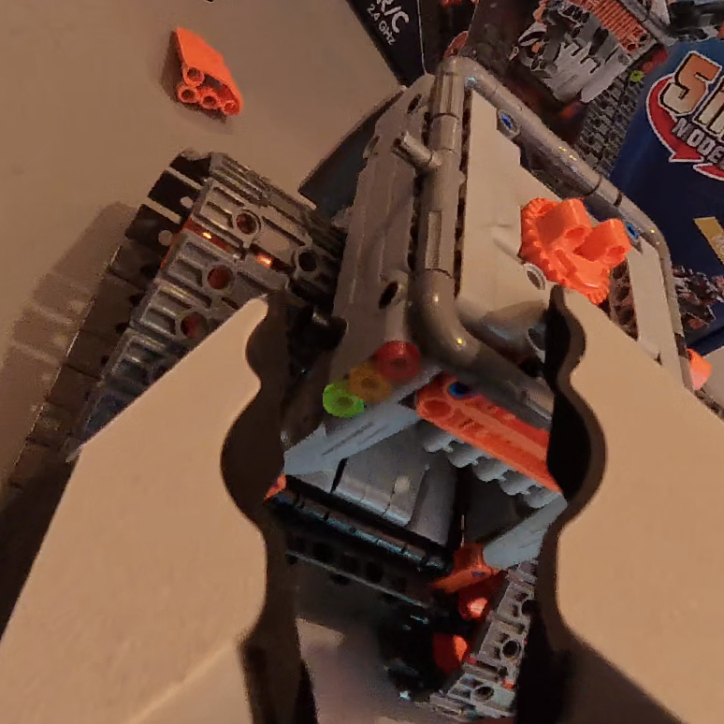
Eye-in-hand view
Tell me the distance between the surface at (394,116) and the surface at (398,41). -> approximately 23.6 cm
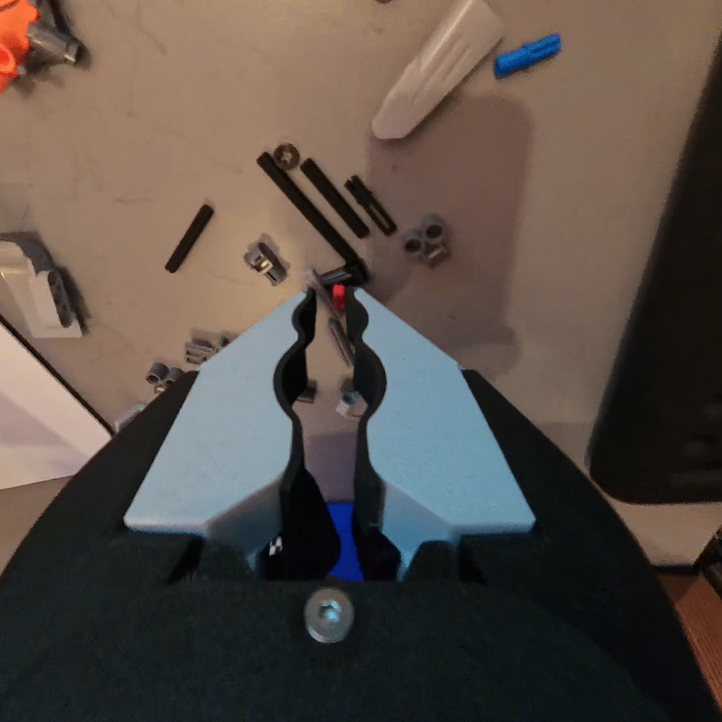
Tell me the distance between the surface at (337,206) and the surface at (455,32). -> approximately 5.5 cm
